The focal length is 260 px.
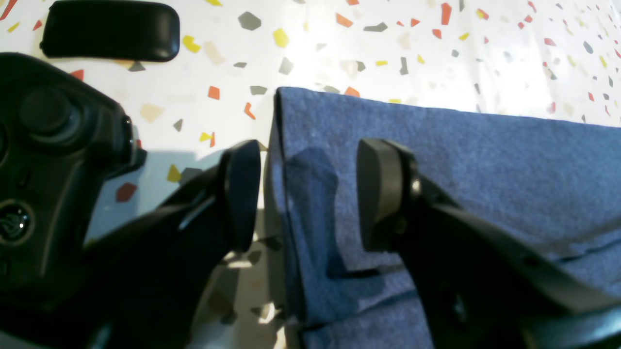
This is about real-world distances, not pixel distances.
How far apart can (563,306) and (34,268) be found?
0.525 ft

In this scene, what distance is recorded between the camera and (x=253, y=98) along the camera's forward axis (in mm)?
164

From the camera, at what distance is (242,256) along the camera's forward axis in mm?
146

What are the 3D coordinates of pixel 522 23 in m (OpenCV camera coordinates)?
(0.172, -0.128, 0.216)

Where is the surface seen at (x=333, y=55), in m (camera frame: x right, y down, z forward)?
(0.012, -0.083, 0.179)

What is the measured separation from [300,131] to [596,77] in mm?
264

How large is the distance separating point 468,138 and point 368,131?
0.243ft

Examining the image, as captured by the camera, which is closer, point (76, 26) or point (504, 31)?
point (76, 26)

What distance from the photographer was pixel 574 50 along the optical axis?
0.729 ft

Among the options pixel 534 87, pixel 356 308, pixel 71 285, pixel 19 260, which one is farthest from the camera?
pixel 534 87

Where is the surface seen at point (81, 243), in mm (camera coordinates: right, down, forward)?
(-103, 29, 114)

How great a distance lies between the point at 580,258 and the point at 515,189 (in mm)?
67

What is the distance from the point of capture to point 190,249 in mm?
75

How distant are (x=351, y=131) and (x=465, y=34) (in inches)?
5.01

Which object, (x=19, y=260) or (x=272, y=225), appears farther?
(x=272, y=225)

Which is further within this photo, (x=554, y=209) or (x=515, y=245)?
(x=554, y=209)

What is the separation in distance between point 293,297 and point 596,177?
243 millimetres

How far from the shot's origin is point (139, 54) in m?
0.154

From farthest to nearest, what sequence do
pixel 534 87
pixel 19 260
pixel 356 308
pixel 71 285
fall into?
pixel 534 87 → pixel 356 308 → pixel 19 260 → pixel 71 285

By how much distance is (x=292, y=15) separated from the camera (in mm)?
180

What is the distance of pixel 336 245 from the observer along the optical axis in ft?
0.494

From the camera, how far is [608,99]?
219 mm

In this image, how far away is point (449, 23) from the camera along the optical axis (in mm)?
202
